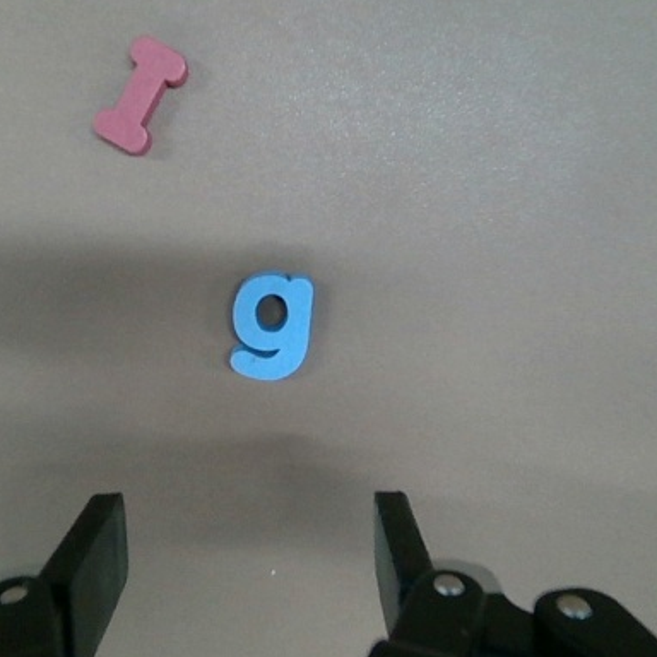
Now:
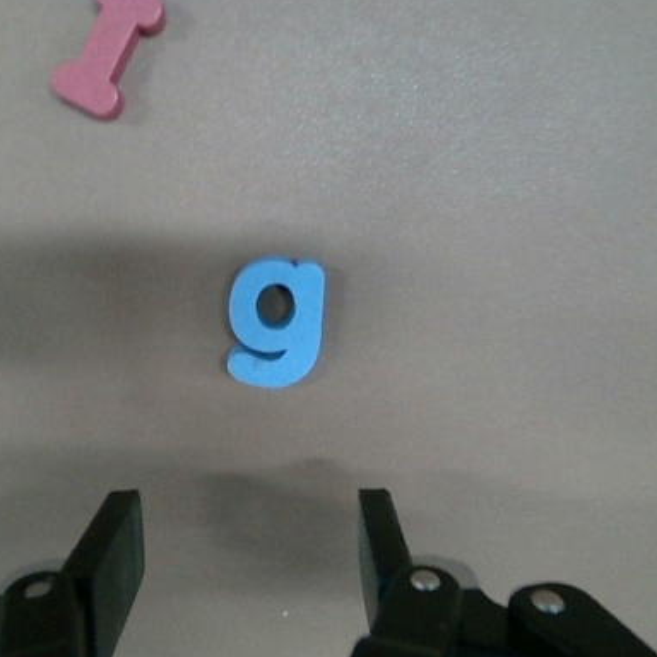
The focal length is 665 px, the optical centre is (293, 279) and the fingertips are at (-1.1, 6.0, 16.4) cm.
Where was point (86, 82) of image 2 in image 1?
[121, 125]
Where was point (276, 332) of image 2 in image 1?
[271, 334]
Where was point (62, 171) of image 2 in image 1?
[98, 196]
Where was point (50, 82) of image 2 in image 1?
[92, 124]
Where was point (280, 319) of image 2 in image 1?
[275, 324]
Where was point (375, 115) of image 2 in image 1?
[359, 156]
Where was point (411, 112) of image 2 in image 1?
[389, 154]
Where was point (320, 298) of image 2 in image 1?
[309, 307]
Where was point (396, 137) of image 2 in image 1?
[376, 175]
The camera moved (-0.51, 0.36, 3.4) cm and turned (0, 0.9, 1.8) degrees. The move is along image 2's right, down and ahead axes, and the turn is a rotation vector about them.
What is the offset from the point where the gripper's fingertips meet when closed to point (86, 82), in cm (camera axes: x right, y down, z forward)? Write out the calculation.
Same point in image 1: (121, 125)
Lens distortion: small
Without the rotation = (121, 125) rotated by (0, -0.9, -1.8) degrees = (105, 130)
Shift in y = 130 - 82 = 48 px
Pixels from centre = 130 - 279 = -149 px
Depth = (focal length · move down - pixels from centre · move ahead) / shift = (665 · 0.36 - (-149) · 3.4) / 48 = (239.4 - (-506.6)) / 48 = 746 / 48 = 15.5 cm
Right of the camera = (x - centre x) · depth / focal length = (86 - 293) · 15.5 / 665 = -4.8 cm
Down from the camera = (y - centre y) · depth / focal length = (82 - 279) · 15.5 / 665 = -4.6 cm
Offset = (right, down, depth) - fingertips = (-4.8, -4.6, 15.5) - (-1.1, 6.0, 16.4) = (-3.7, -10.6, -0.9) cm
Between the fingers? no
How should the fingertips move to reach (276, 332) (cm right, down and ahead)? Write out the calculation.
Same point in image 1: (271, 334)
Lens distortion: small
Without the rotation = (271, 334) rotated by (0, -0.9, -1.8) degrees = (262, 335)
Shift in x = 262 - 276 = -14 px
Pixels from centre = 262 - 293 = -31 px
Depth = (focal length · move right - pixels from centre · move ahead) / shift = (665 · (-0.51) - (-31) · 3.4) / (-14) = (-339.15 - (-105.4)) / (-14) = -233.75 / (-14) = 16.7 cm
Right of the camera = (x - centre x) · depth / focal length = (276 - 293) · 16.7 / 665 = -0.4 cm
Down from the camera = (y - centre y) · depth / focal length = (332 - 279) · 16.7 / 665 = 1.3 cm
Offset = (right, down, depth) - fingertips = (-0.4, 1.3, 16.7) - (-1.1, 6.0, 16.4) = (0.7, -4.7, 0.3) cm
Between the fingers? no
